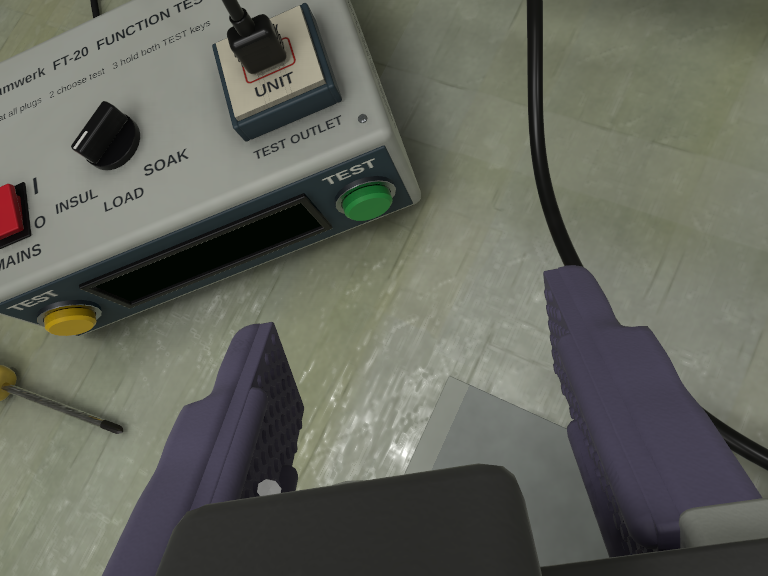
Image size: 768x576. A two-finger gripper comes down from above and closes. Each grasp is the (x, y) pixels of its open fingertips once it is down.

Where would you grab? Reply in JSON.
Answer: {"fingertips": [[77, 197], [141, 85]]}

